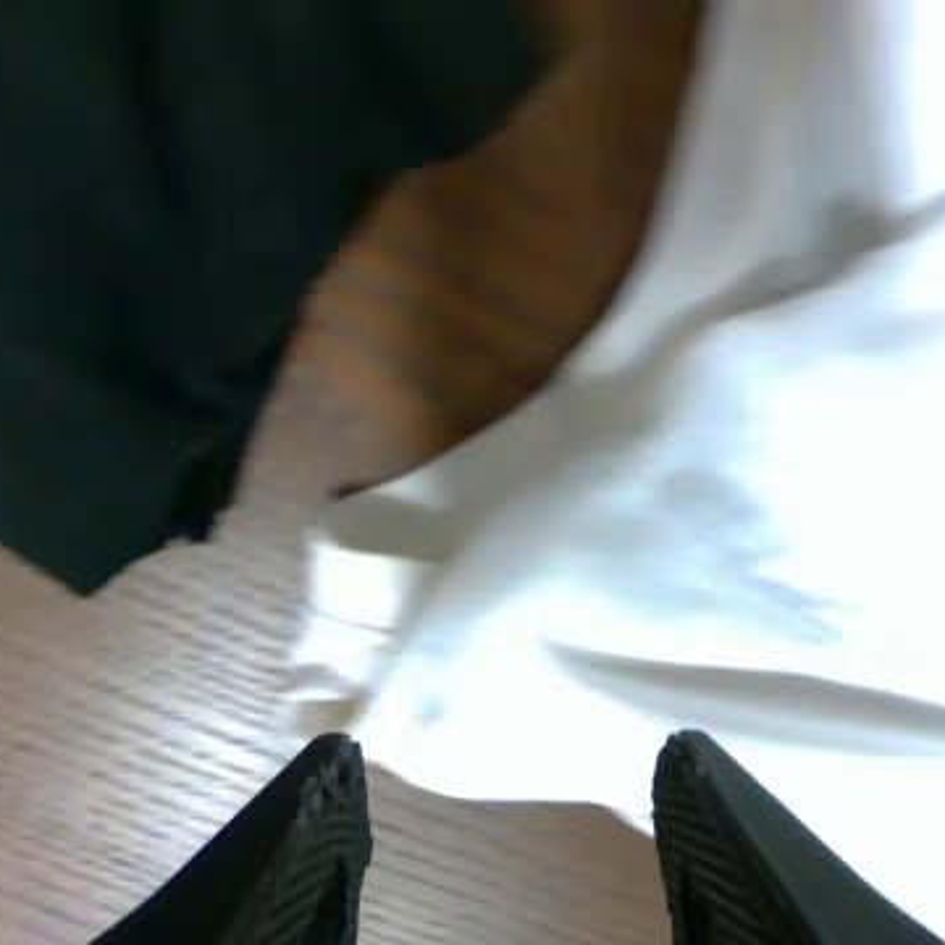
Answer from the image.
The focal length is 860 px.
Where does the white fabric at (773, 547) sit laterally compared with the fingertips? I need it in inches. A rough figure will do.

Right by 2 inches.

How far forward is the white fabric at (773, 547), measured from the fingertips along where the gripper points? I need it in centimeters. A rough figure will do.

About 8 centimeters.

